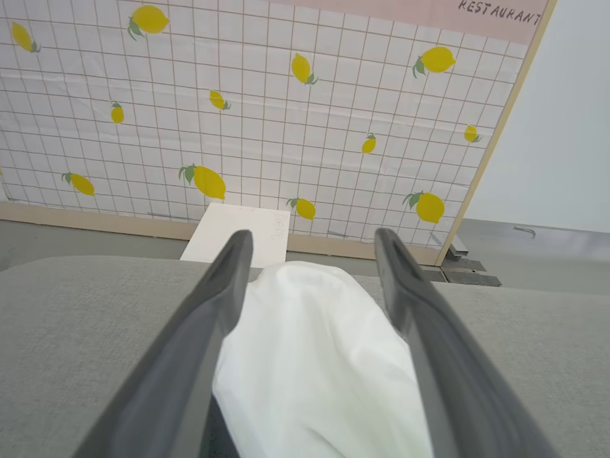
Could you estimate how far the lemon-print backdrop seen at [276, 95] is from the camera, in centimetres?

66.7

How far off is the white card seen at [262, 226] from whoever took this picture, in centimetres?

77.4

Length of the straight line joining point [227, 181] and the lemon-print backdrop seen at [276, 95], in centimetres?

24.9

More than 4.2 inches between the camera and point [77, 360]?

Yes.

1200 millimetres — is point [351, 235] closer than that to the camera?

Yes.

